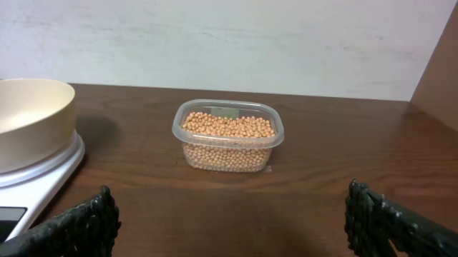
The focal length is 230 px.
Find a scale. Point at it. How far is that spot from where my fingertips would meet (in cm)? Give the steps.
Where the fingertips would meet: pixel (226, 212), depth ≈ 9.5 cm
Scale: pixel (31, 184), depth ≈ 27.8 cm
Ahead = object depth - fingertip depth = 27.8 - 9.5 = 18.3 cm
Right of the fingertips ≈ -23.6 cm
Down from the fingertips ≈ 3.4 cm
Distance = √(ahead² + right² + down²) = √(18.3² + (-23.6)² + 3.4²) = 30.1 cm
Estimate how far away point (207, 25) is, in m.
0.529
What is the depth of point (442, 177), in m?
0.364
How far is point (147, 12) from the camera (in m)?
0.509
